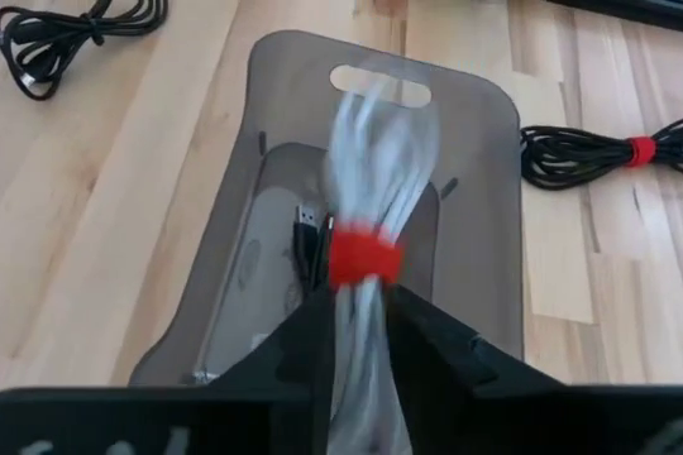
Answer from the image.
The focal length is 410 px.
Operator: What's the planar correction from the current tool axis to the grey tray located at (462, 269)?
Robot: 7.3 cm right and 5.8 cm down.
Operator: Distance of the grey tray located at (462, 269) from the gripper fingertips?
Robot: 16.5 cm.
